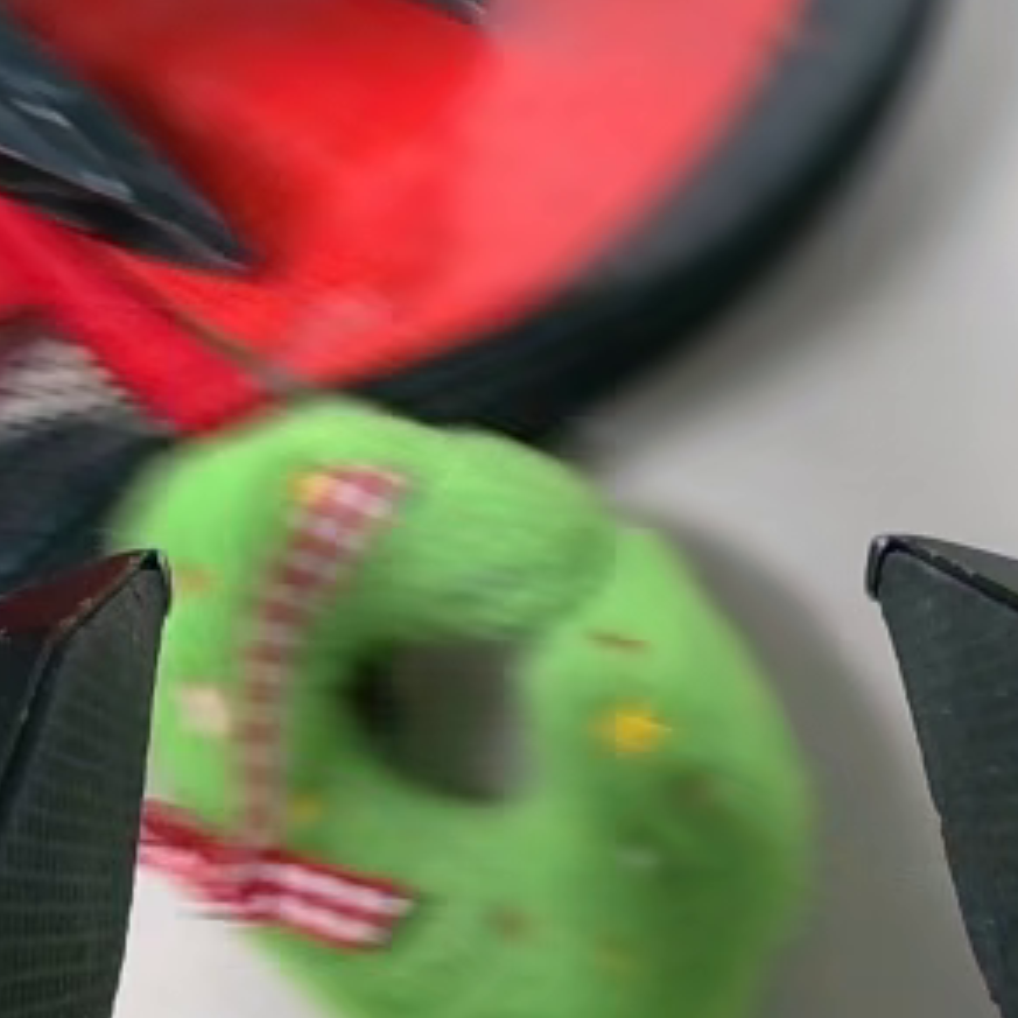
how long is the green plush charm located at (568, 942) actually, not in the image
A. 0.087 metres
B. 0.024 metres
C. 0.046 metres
A.
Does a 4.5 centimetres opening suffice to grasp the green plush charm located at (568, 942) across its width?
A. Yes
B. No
B.
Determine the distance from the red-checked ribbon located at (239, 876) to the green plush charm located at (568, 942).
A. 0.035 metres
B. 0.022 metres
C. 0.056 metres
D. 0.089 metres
A.
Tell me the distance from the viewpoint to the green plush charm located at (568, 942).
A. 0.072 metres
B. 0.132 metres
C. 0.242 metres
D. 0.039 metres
B.
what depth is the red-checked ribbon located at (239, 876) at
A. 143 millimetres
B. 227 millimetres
A.
